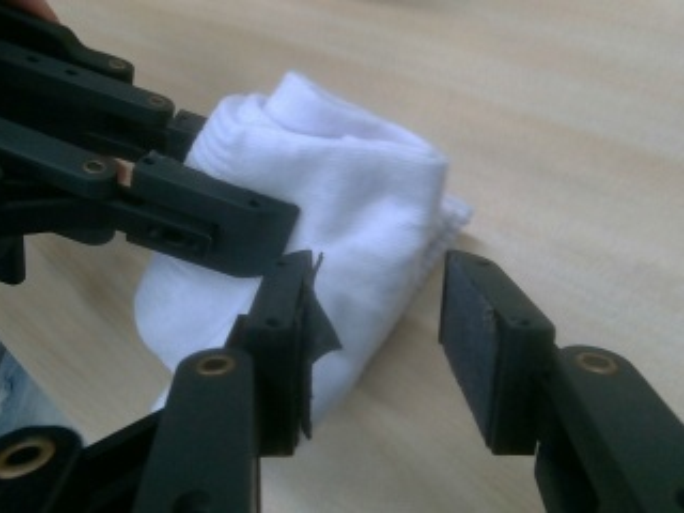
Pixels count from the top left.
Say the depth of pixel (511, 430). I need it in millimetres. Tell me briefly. Roughly 74 mm from the viewpoint.
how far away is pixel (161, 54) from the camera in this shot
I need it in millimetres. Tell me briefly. Depth: 237 mm.
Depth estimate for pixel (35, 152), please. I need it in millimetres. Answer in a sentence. I'd say 117 mm.
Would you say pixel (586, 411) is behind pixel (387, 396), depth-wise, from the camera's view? nope
